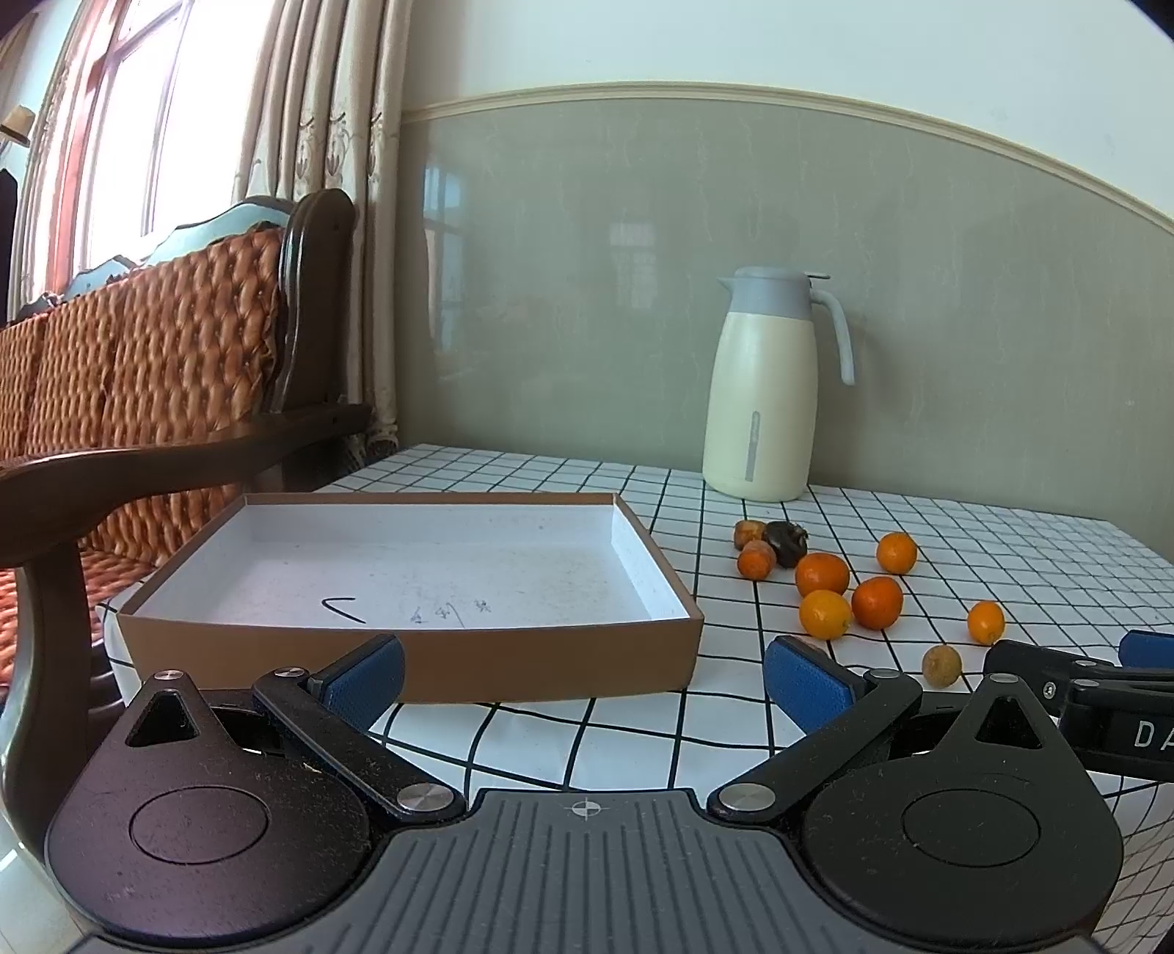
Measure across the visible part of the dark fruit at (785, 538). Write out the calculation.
True span ≈ 4.0 cm
Opposite edges: (785, 521), (785, 568)
Span in pixels = 568 - 521 = 47 px
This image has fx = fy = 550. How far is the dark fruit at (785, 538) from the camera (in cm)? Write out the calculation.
Depth = focal length × true span / span in pixels = 550 × 4.0 / 47 = 46.8 cm
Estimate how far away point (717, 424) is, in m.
0.62
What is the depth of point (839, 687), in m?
0.10
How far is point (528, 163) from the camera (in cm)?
68.5
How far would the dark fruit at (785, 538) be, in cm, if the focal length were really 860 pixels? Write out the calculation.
Depth = focal length × true span / span in pixels = 860 × 4.0 / 47 = 73.2 cm
